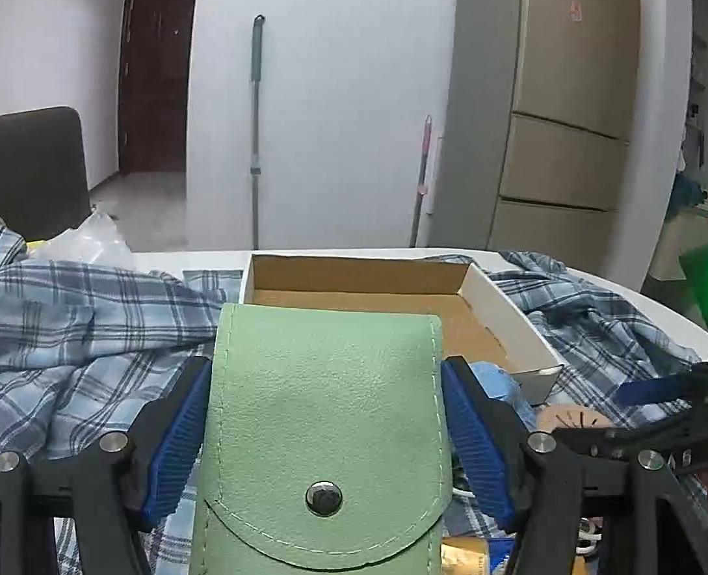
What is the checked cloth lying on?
The checked cloth is lying on a white table.
Give the depth of the open cardboard box at pixel (x=484, y=300) relative to the camera. Tell me briefly.
About 39.9 centimetres.
From where this photo was taken, how far away is the chair at pixel (x=21, y=170)? Tell me briefly.
Estimated at 67.9 centimetres.
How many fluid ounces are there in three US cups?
Three US cups hold 24 US fluid ounces.
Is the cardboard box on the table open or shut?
The cardboard box is open at the top.
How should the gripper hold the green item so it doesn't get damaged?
It should squeeze the sides gently and evenly, so the soft leather-like material isn't creased or crushed.
Checking: how far is the point at (x=381, y=425) from my camera right now? Tell me briefly.
Close to 10.3 centimetres.
